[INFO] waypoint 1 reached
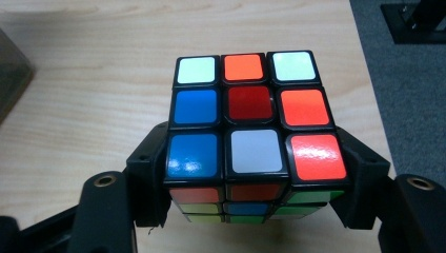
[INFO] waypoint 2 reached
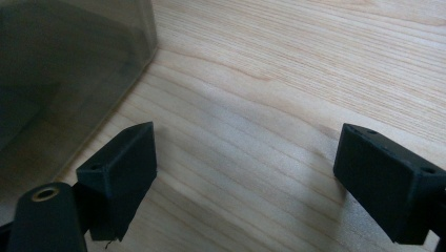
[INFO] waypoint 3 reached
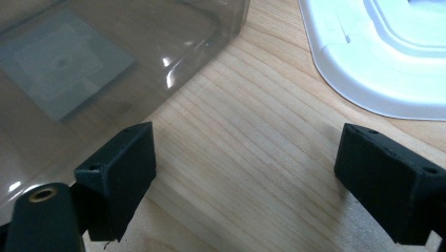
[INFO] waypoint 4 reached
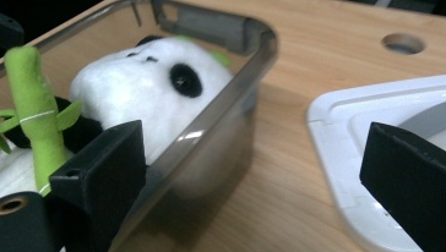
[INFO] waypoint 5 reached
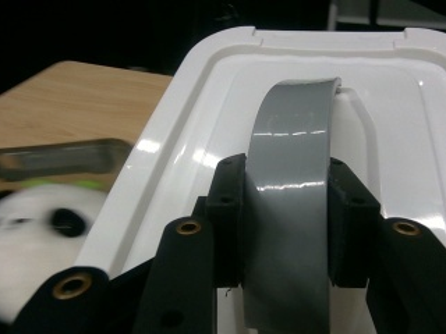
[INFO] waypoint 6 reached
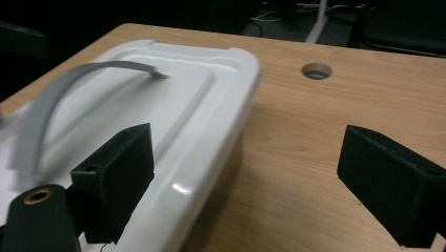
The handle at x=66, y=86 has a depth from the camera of 13.7 cm.
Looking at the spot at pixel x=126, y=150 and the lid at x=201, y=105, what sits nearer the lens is the spot at pixel x=126, y=150.
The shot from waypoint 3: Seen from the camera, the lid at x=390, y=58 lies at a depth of 12.2 cm.
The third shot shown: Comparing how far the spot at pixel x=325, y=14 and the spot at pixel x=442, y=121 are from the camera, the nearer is the spot at pixel x=442, y=121.
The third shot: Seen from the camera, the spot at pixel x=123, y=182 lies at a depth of 6.8 cm.
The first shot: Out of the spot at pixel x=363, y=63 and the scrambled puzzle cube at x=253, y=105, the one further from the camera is the spot at pixel x=363, y=63.
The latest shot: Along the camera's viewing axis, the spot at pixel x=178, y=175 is 13.0 cm out.
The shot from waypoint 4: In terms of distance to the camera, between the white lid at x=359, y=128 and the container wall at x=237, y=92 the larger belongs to the white lid.
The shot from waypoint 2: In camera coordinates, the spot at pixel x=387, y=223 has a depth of 6.6 cm.
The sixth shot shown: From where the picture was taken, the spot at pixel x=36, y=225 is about 4.8 cm away.
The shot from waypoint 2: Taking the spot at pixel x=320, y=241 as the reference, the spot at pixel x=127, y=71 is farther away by 2.3 cm.
